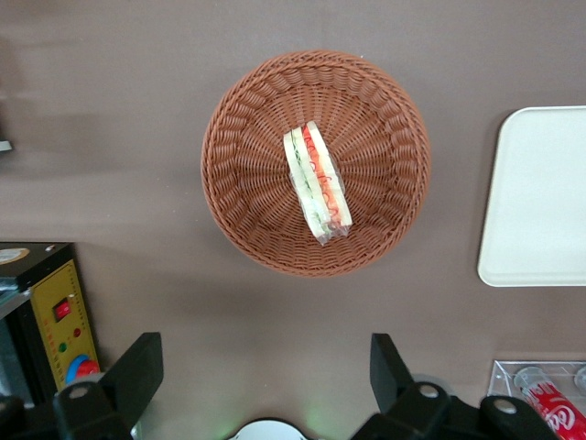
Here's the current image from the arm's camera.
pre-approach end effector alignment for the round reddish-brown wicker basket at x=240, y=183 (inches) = 2.5 to the left, then 2.1 up
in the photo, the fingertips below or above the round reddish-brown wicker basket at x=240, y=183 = below
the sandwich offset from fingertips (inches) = 1.6 to the right, then 2.2 up, then 10.5 forward
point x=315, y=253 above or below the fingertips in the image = above
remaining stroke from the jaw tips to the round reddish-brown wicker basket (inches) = 14.1
